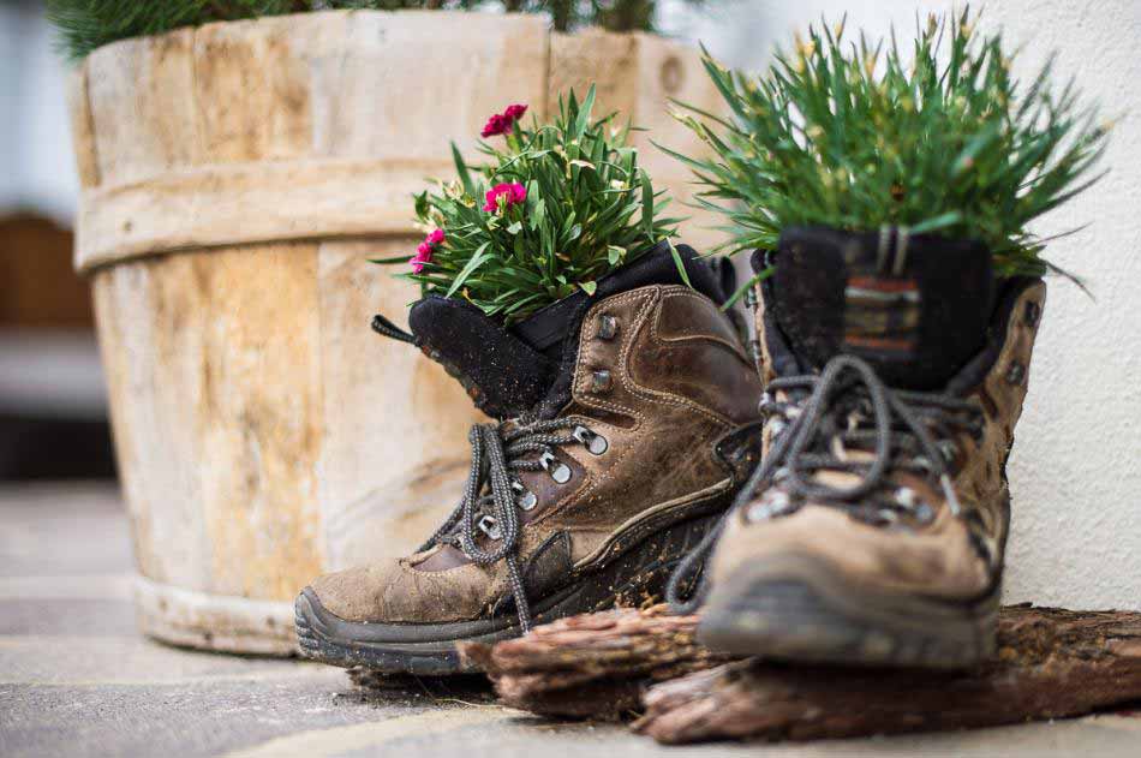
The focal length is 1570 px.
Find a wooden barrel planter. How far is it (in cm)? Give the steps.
Position in the image: (297, 285)
Opposite edges: (153, 636), (402, 16)
Size in the image = √((402 − 153)² + (636 − 16)²) = 668 px
Actual size ≈ 41.7 cm
Distance = focal length × actual size / size in the image = 1570 × 41.7 / 668 = 98.0 cm
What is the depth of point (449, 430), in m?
0.968
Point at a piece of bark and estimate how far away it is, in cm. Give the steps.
Position in the image: (591, 661)
Opposite edges: (471, 663), (726, 656)
Size in the image = √((726 − 471)² + (663 − 656)²) = 255 px
Actual size ≈ 12.3 cm
Distance = focal length × actual size / size in the image = 1570 × 12.3 / 255 = 75.7 cm
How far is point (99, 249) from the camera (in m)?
1.036
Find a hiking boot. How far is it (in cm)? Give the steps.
Position in the image: (560, 470)
Opposite edges: (336, 664), (722, 300)
Size in the image = √((722 − 336)² + (664 − 300)²) = 531 px
Actual size ≈ 28.9 cm
Distance = focal length × actual size / size in the image = 1570 × 28.9 / 531 = 85.4 cm
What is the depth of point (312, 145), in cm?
96.9
